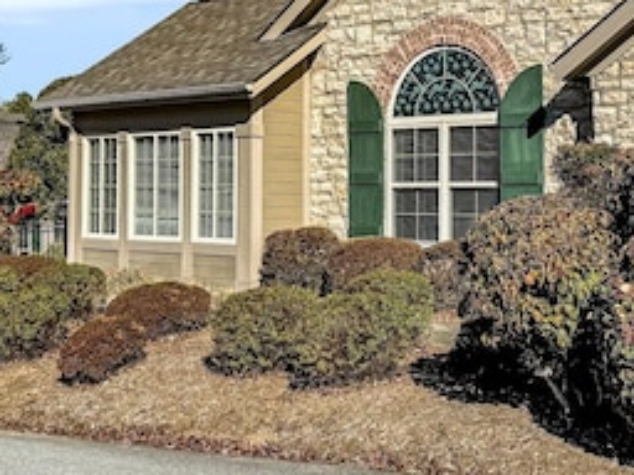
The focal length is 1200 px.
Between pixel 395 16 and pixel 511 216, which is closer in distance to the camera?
pixel 511 216

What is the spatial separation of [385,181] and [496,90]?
210cm

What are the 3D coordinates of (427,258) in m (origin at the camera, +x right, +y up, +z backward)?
(1.34, -0.25, -14.54)

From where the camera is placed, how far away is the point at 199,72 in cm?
1775

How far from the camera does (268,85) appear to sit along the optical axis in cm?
1663

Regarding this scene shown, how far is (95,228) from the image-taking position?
1957 centimetres

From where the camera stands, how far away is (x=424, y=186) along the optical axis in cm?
1569

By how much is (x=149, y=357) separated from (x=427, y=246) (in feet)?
14.8

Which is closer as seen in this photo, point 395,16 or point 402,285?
point 402,285

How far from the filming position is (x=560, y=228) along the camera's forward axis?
332 inches

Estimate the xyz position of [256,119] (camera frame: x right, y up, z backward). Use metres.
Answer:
(-0.83, 1.64, -16.69)

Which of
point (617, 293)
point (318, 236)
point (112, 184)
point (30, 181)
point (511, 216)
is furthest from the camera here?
point (30, 181)

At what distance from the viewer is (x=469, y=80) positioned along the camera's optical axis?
15.3m

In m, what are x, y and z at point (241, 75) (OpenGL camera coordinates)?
(-1.04, 2.25, -16.62)

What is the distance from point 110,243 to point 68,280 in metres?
5.23

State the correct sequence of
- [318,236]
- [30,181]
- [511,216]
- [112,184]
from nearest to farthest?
[511,216] → [318,236] → [112,184] → [30,181]

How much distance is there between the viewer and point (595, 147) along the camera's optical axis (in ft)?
39.2

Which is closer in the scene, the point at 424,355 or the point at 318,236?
the point at 424,355

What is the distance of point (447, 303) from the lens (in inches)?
556

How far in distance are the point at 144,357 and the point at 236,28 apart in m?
8.22

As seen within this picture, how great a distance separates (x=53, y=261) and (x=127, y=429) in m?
5.86

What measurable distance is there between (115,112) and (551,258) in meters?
12.1

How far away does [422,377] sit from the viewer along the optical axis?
34.2ft
